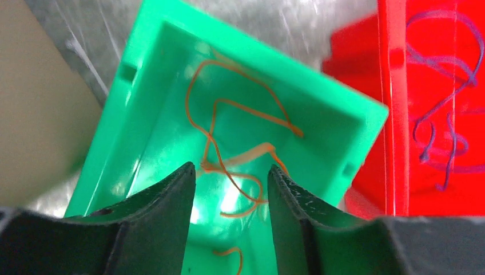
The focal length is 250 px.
**How much does the wrist need to advance for the fingertips to be even with the large red bin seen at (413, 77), in m?**
0.076m along the approach axis.

**The large red bin, left of the hand or right of it?**
For the large red bin, it's right.

